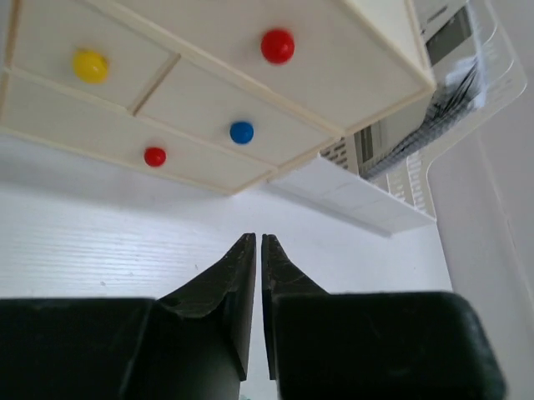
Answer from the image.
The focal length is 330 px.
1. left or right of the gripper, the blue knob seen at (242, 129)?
left
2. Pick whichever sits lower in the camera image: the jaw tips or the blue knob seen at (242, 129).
the jaw tips
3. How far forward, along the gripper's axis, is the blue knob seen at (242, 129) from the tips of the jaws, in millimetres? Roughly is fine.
approx. 125 mm
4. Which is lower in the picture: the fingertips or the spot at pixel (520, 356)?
the spot at pixel (520, 356)
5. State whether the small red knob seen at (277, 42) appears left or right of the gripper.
right
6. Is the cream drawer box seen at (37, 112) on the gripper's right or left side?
left
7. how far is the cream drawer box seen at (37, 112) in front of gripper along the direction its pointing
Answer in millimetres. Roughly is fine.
approx. 116 mm
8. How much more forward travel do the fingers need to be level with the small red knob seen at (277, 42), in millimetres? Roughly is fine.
approx. 99 mm
